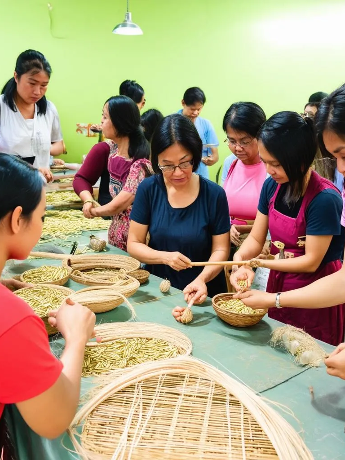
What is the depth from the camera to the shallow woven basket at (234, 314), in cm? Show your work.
Opposite edges: (211, 299), (258, 322)
Actual span across the line of sight ≈ 22.5 cm
Apparent span = sqrt((258 - 211)^2 + (322 - 299)^2) = 52 px
Focal length ≈ 430 px
Distance = focal length * actual span / apparent span = 430 * 22.5 / 52 = 186.1 cm
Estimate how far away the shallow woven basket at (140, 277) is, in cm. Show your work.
Opposite edges: (131, 271), (145, 283)
Actual span across the line of sight ≈ 10.4 cm
Apparent span = sqrt((145 - 131)^2 + (283 - 271)^2) = 18 px
Distance = focal length * actual span / apparent span = 430 * 10.4 / 18 = 248.4 cm
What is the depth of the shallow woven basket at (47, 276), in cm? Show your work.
Opposite edges: (20, 274), (69, 276)
Actual span across the line of sight ≈ 26.0 cm
Apparent span = sqrt((69 - 20)^2 + (276 - 274)^2) = 49 px
Distance = focal length * actual span / apparent span = 430 * 26.0 / 49 = 228.2 cm
